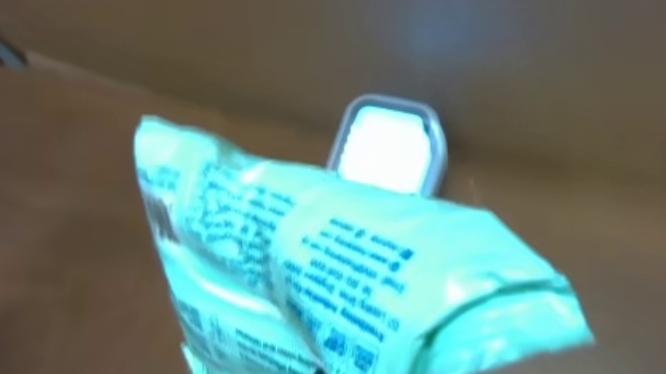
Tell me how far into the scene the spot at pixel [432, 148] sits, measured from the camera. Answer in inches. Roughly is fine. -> 17 inches
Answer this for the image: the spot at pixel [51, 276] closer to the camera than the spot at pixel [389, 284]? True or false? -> false
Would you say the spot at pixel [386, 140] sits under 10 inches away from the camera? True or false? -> false
